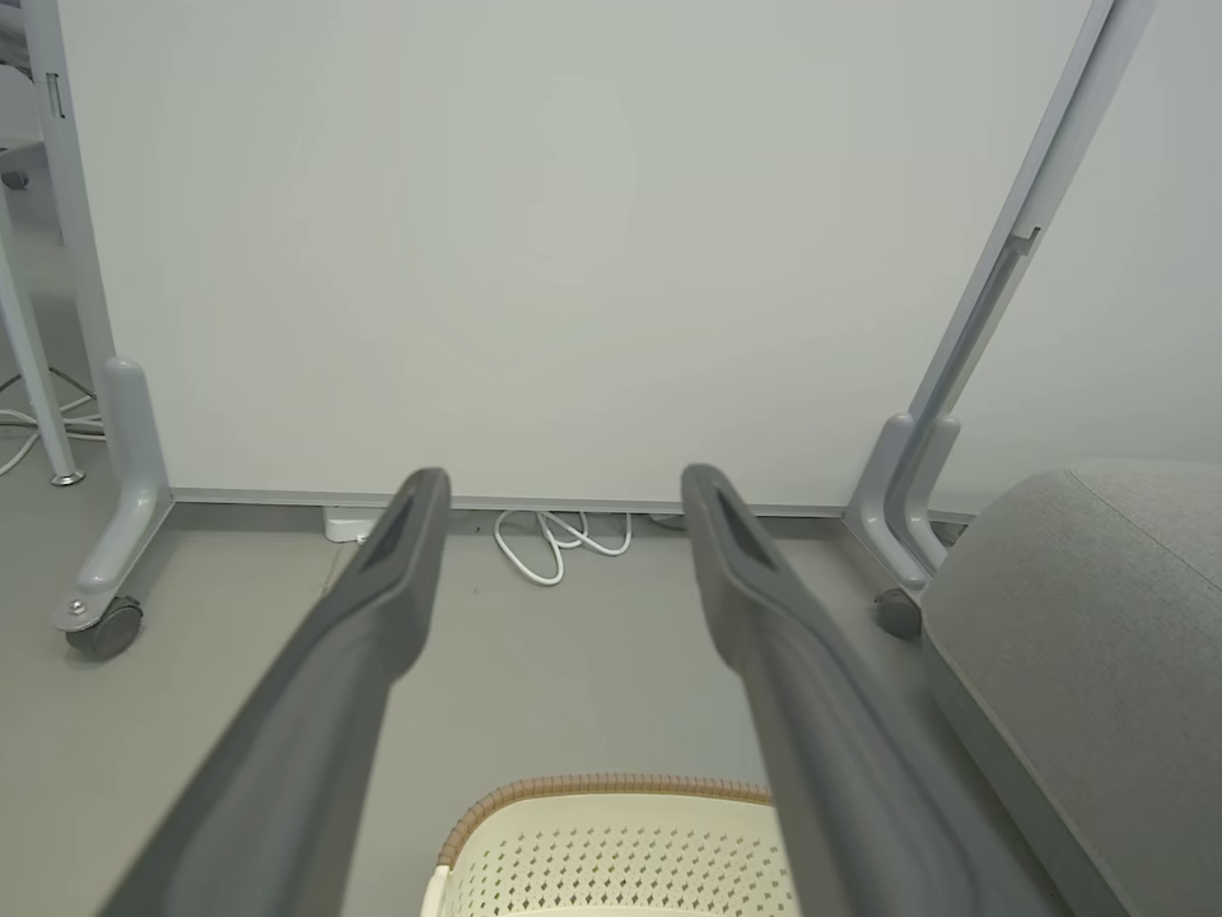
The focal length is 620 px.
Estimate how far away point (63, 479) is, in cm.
82.6
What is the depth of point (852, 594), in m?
0.885
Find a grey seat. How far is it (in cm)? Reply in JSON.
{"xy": [1165, 653], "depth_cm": 43.4}
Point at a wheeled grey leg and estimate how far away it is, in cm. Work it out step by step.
Pixel: (91, 600)
Endpoints: (92, 653), (147, 385)
Apparent size = √((147 − 92)² + (653 − 385)²) = 274 px
Physical size ≈ 28.1 cm
Depth = focal length × physical size ÷ apparent size = 620 × 28.1 ÷ 274 = 63.6 cm
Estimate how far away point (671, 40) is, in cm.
57.5
